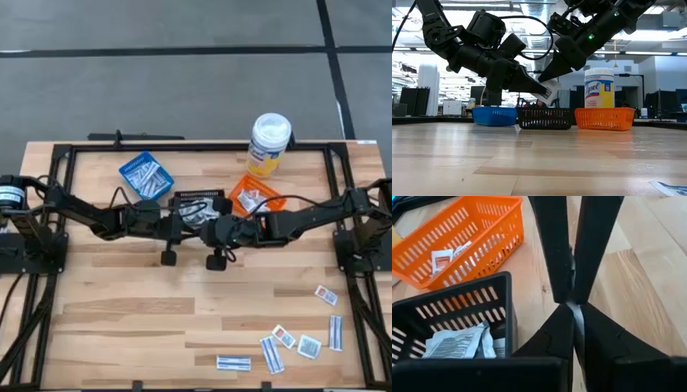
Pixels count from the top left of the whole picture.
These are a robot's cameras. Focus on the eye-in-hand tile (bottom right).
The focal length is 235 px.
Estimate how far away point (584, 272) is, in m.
0.10
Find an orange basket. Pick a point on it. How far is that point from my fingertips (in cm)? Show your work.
Where the fingertips would meet: pixel (576, 312), depth ≈ 11.0 cm
Orange basket: pixel (459, 234), depth ≈ 34.0 cm
Ahead = object depth − fingertip depth = 34.0 − 11.0 = 23.0 cm
Right of the fingertips ≈ -14.7 cm
Down from the fingertips ≈ -7.3 cm
Straight-line distance = √(ahead² + right² + down²) = √(23.0² + (-14.7)² + (-7.3)²) = 28.3 cm
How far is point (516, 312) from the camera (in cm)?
23.7
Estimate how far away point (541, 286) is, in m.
0.25
